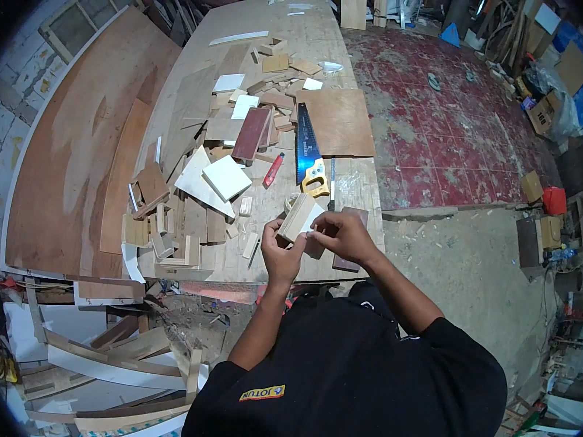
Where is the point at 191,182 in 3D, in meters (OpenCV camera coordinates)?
(-0.375, -0.139, 0.780)

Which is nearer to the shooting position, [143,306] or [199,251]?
[199,251]

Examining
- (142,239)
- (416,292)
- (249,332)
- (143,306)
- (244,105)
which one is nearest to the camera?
(416,292)

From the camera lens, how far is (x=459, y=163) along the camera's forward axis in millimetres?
1385

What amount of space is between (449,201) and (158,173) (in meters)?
1.79

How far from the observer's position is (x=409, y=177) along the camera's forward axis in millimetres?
1408

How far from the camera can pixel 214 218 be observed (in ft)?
2.62

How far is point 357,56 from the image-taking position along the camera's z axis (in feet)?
5.62

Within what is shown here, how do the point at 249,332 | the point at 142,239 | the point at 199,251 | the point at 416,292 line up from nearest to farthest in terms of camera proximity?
the point at 416,292 < the point at 249,332 < the point at 199,251 < the point at 142,239

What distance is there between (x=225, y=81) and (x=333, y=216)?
1024mm

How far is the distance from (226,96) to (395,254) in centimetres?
142.4

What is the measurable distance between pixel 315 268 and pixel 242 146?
537 millimetres

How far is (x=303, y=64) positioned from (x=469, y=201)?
151.3cm

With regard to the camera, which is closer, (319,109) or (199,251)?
(199,251)

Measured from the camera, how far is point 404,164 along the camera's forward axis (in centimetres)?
141.5

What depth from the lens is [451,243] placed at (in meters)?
1.37

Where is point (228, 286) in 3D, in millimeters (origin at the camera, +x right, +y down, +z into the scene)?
(-257, 272, 852)

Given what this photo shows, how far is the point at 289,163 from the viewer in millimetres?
849

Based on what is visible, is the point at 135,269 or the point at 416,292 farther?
the point at 135,269

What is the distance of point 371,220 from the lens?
0.77 m

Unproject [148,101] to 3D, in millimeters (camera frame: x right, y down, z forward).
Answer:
(-1164, -954, 1364)

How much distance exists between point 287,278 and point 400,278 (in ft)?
0.72

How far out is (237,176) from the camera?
809mm
